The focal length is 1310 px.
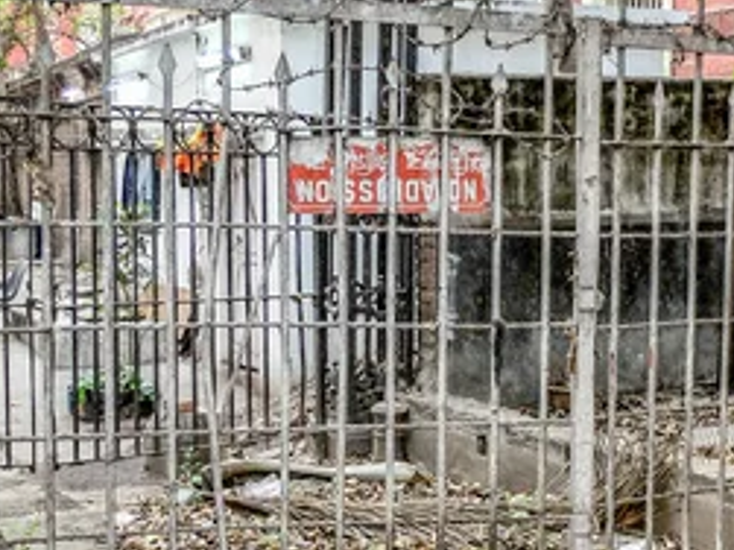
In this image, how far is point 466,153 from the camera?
4612 millimetres

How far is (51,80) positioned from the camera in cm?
399

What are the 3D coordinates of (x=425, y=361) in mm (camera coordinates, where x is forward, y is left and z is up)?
(9227, -417, -610)

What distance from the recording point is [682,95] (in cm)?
936

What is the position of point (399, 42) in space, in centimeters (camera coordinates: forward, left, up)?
(862, -22, 152)

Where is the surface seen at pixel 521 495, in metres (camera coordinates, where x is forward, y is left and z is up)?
(7.77, -0.93, -1.32)

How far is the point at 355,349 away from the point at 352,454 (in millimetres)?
783

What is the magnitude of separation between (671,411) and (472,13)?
180 inches

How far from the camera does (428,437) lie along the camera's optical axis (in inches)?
352

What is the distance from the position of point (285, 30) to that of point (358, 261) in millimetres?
2833

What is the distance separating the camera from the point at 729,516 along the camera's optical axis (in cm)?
654

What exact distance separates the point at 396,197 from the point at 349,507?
335 cm

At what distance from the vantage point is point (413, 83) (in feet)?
21.1

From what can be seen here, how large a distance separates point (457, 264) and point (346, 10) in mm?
4767

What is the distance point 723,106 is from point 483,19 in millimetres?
5829

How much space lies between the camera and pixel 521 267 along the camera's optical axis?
9144 mm

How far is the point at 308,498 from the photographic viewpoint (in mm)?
7573

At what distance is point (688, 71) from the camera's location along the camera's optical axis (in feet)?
45.2
